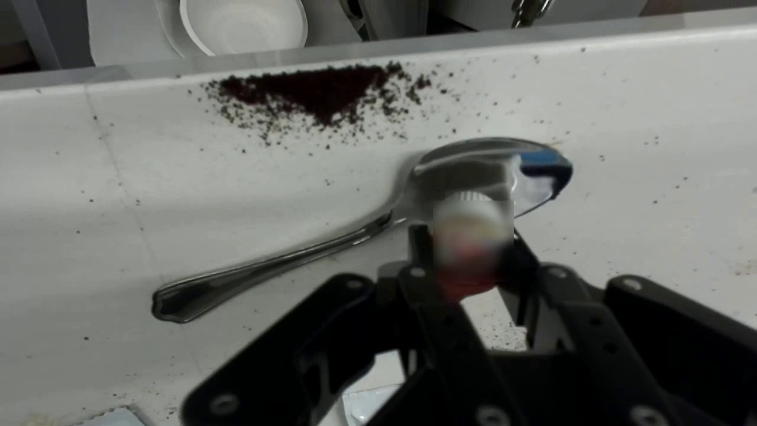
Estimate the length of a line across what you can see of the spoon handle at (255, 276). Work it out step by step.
True span ≈ 10.9 cm
Endpoints: (152, 311), (367, 240)
Span in pixels = √((367 - 152)² + (311 - 240)²) = 226 px
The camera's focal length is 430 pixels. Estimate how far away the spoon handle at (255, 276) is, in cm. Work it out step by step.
Depth = focal length · true span / span in pixels = 430 · 10.9 / 226 = 20.7 cm
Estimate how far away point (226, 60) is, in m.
0.17
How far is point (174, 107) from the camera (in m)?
0.16
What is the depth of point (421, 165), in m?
0.17
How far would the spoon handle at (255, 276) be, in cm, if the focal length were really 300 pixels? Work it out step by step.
Depth = focal length · true span / span in pixels = 300 · 10.9 / 226 = 14.5 cm
